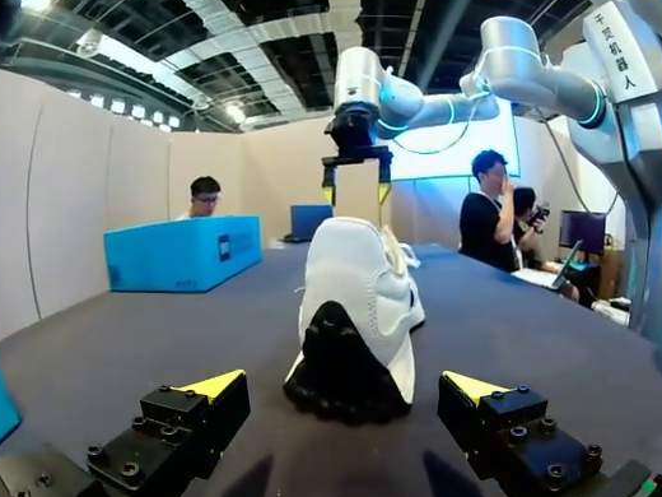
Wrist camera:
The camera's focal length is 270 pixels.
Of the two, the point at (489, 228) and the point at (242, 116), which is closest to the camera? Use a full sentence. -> Of the point at (489, 228) and the point at (242, 116), the one in front from the camera's view is the point at (489, 228).
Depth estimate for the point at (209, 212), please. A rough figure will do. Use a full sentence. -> The photo places the point at (209, 212) at a depth of 64 in.
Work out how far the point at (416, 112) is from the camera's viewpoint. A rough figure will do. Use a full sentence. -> The camera sees the point at (416, 112) at a depth of 22 in.
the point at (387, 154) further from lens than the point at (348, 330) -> yes
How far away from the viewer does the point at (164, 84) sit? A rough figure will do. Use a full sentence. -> The point at (164, 84) lies at roughly 154 in from the camera.
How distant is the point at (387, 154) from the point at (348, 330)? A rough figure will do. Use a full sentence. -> The actual distance between the point at (348, 330) and the point at (387, 154) is close to 16 in.
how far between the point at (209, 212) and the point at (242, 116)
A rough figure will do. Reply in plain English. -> Straight-line distance, the point at (209, 212) to the point at (242, 116): 187 in.
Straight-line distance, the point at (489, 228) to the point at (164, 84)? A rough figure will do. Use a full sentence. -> Between the point at (489, 228) and the point at (164, 84), the distance is 233 in.
